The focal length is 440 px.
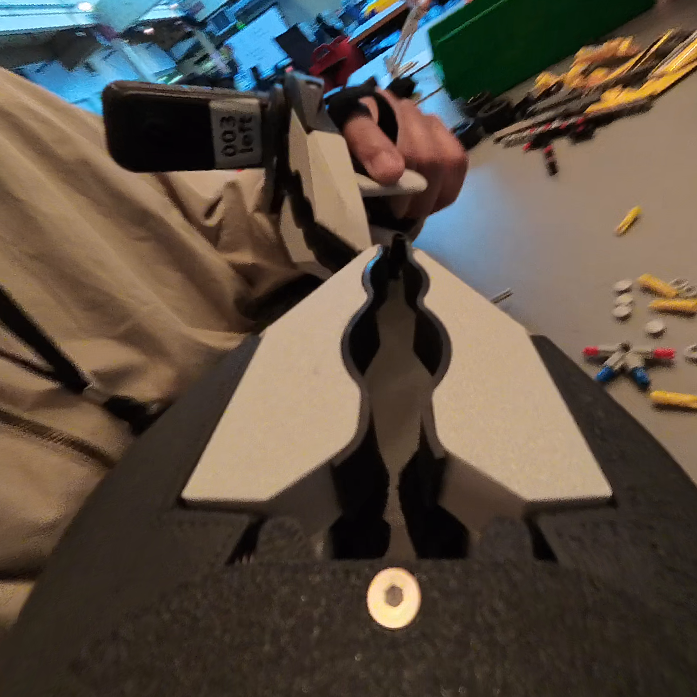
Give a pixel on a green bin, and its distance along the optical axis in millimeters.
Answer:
(545, 14), 478 millimeters

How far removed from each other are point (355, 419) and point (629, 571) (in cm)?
4.5

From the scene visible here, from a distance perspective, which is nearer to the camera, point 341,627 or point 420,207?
point 341,627

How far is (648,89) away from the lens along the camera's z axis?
331 mm

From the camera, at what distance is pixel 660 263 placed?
22.1cm

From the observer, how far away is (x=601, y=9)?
46.9 centimetres

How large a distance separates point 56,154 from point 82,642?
40.1 centimetres

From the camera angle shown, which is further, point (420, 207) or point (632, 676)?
point (420, 207)

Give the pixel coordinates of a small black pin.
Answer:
(395,249)

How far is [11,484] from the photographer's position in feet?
0.91

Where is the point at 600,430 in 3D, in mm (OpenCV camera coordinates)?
(43, 14, 71)

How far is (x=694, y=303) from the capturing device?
0.19 meters

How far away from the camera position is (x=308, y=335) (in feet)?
0.32

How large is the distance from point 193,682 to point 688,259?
27.0 cm

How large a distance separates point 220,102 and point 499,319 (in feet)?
0.73

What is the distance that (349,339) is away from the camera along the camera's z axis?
9.6 centimetres

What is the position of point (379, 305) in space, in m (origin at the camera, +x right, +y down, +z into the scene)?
(0.010, -0.014, 0.127)

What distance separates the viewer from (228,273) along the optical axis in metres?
0.42
